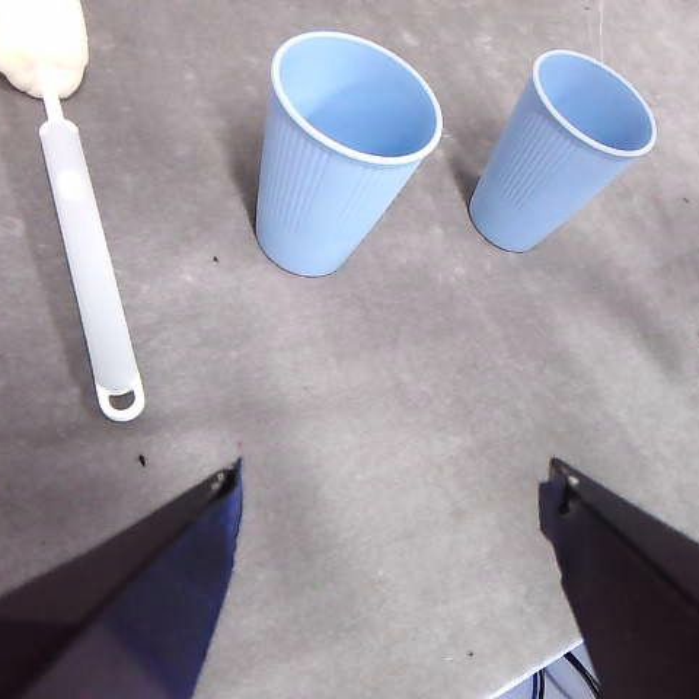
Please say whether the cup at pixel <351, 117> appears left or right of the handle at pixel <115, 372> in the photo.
Right

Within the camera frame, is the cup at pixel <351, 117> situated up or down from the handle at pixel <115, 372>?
Up

